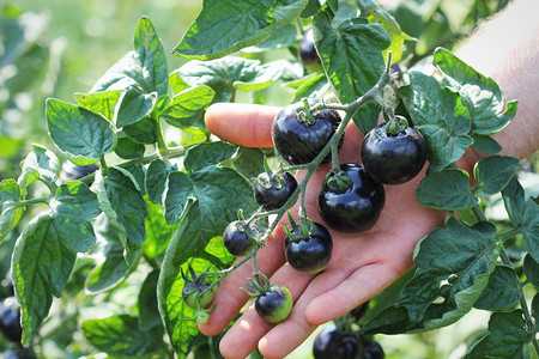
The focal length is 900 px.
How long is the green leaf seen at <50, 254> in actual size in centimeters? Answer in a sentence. Tip to tip, the green leaf seen at <50, 254> measures about 8.7 cm.
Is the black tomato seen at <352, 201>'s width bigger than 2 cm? yep
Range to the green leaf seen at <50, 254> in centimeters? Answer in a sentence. The green leaf seen at <50, 254> sits 46.5 cm from the camera.
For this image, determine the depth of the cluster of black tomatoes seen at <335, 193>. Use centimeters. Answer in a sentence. From the viewpoint of this photo, the cluster of black tomatoes seen at <335, 193> is 48.5 cm away.
